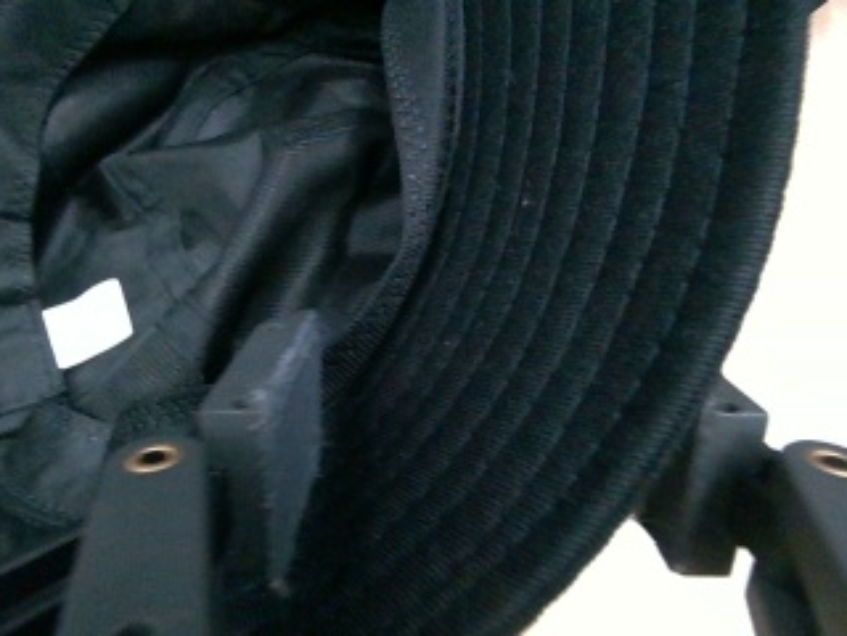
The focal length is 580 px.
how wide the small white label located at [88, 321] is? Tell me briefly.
My estimate is 2.7 cm.
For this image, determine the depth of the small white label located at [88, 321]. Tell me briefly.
It's 19.6 cm away.
